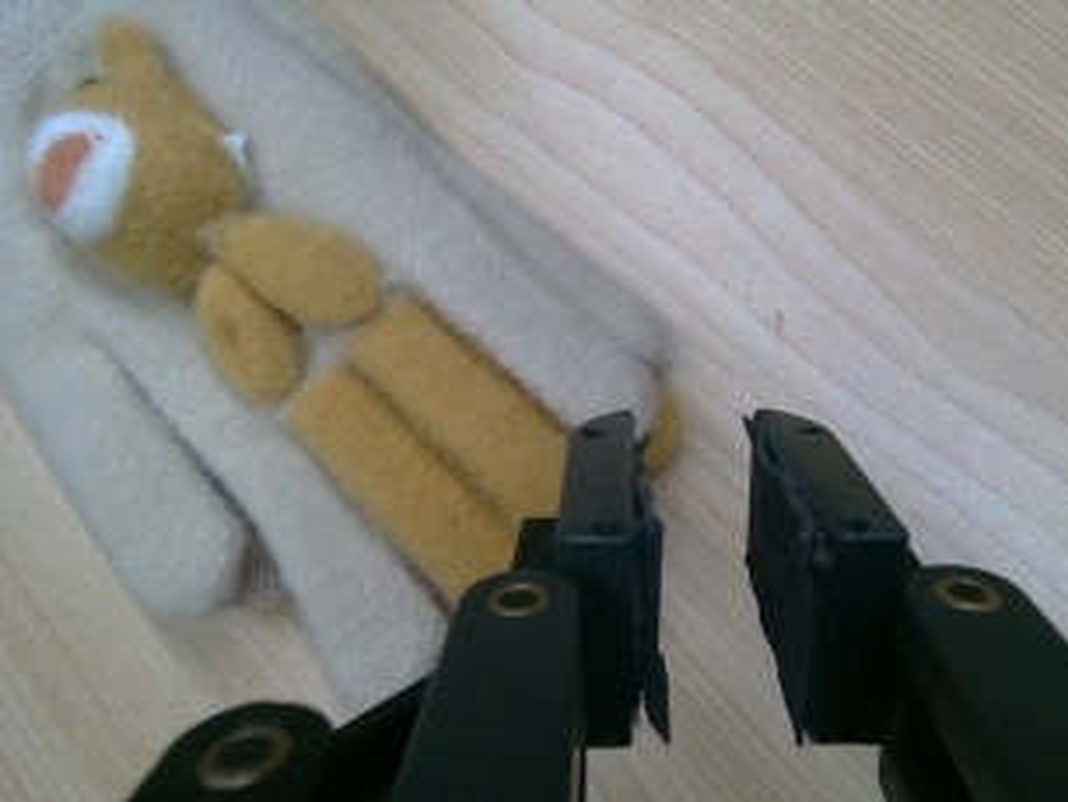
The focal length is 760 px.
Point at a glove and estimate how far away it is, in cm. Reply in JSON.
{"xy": [236, 488], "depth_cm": 12.8}
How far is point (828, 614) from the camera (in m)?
0.074
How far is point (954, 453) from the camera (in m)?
0.162
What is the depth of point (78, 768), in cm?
15.1
